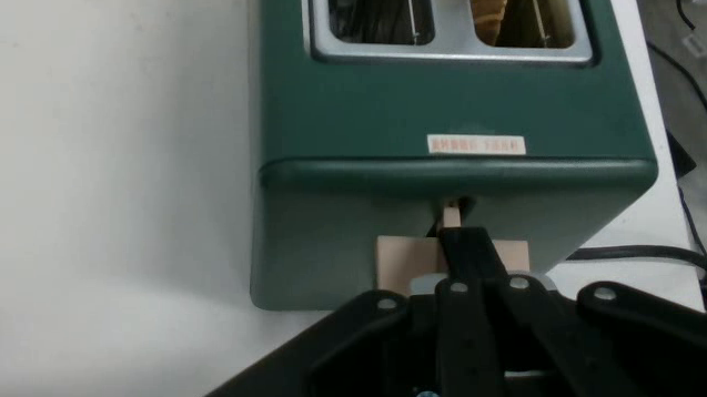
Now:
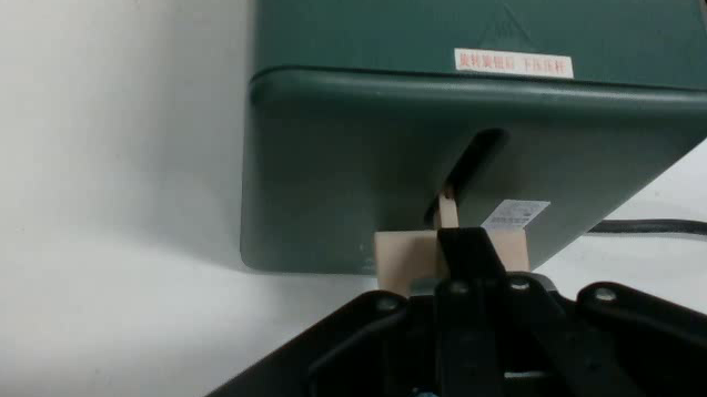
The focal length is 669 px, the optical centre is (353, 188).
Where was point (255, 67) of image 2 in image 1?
[262, 158]
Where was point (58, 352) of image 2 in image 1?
[91, 394]
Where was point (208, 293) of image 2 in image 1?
[222, 334]
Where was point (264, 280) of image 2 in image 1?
[272, 319]
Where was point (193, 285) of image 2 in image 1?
[209, 327]
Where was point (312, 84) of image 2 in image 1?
[310, 171]
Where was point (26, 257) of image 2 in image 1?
[57, 310]
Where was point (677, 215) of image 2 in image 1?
[645, 240]
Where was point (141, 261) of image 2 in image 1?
[161, 307]
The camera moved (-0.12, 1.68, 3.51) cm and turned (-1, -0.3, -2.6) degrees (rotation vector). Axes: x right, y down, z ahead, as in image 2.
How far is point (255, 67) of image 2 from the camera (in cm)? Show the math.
In image 1: (262, 158)
Lens distortion: small
Corrected for the turn = (262, 158) rotated by (1, 0.3, 2.6) degrees = (267, 142)
Disparity in y = 142 − 67 = 75 px
Pixels from centre = 142 − 188 = -46 px
Depth = (focal length × move down − pixels from centre × move ahead) / disparity = (669 × 1.68 − (-46) × 3.51) / 75 = (1123.92 − (-161.46)) / 75 = 1285.38 / 75 = 17.1 cm
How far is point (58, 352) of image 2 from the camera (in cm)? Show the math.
In image 1: (91, 394)
Lens distortion: small
Corrected for the turn = (91, 394) rotated by (1, 0.3, 2.6) degrees = (88, 369)
Disparity in x = 88 − 58 = 30 px
Pixels from centre = 88 − 353 = -265 px
Depth = (focal length × move right − pixels from centre × move ahead) / disparity = (669 × (-0.12) − (-265) × 3.51) / 30 = (-80.28 − (-930.15)) / 30 = 849.87 / 30 = 28.3 cm
